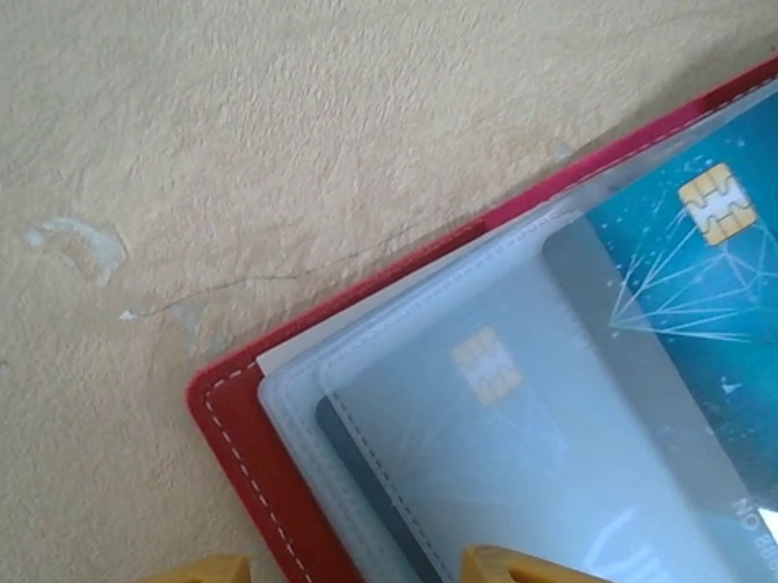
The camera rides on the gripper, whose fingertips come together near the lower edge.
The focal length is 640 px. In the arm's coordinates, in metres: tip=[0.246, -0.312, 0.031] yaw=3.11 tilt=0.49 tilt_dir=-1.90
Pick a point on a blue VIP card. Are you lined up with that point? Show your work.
Blue VIP card: at (731, 258)
Spot straight below the gripper: (343, 561)
Offset right in the image ≈ 0.060 m
Offset up in the image ≈ 0.049 m
Image right, in the arm's axes = (cos(yaw), sin(yaw)) = (cos(3.11), sin(3.11)) = (-1.000, 0.032)
Image up, in the arm's axes = (-sin(yaw), cos(yaw)) = (-0.032, -1.000)
Move = offset right × image right + offset up × image up = 0.060 × (-1.000, 0.032) + 0.049 × (-0.032, -1.000) = (-0.062, -0.047) m
Goal = tip + move = (0.246, -0.312) + (-0.062, -0.047) = (0.184, -0.359) m
Distance to move = √((-0.062)² + (-0.047)²) = 0.078 m
Lined up (within 0.02 m)? 0.078 ≥ 0.02, so no
